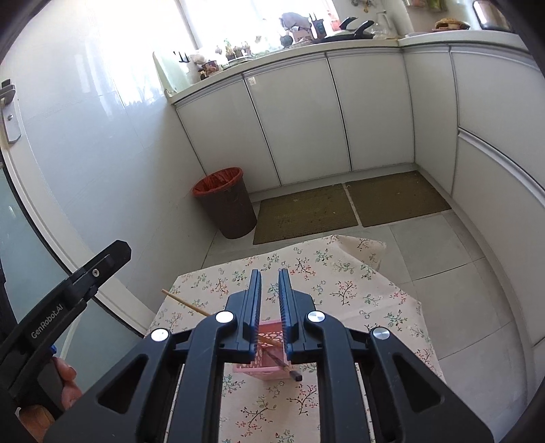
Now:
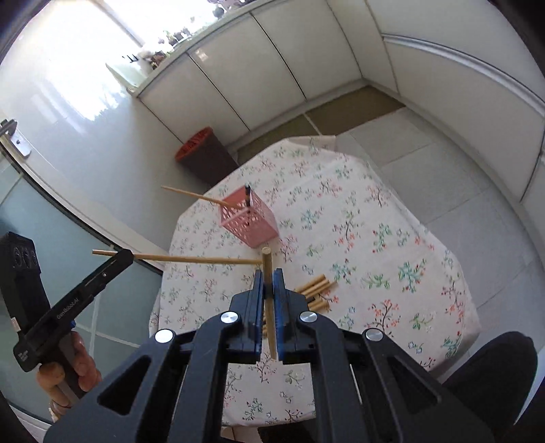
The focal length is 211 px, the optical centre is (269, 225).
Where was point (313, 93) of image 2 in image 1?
[360, 165]
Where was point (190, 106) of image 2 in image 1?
[226, 136]
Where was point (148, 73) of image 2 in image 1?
[194, 81]
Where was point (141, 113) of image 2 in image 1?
[171, 124]
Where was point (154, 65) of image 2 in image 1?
[203, 74]
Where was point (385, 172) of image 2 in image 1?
[417, 289]
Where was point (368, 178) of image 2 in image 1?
[421, 336]
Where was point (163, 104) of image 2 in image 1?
[198, 122]
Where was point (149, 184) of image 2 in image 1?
[153, 215]
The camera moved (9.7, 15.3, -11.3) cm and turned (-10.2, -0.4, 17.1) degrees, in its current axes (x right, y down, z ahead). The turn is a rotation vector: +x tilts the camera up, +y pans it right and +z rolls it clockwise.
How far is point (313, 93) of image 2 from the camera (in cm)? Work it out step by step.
In image 1: (360, 165)
Lens distortion: too large to triangulate
Depth by eye ≈ 106.4 cm
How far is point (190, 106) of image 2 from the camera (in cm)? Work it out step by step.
In image 1: (226, 136)
Lens distortion: too large to triangulate
Depth by eye ≈ 102.8 cm
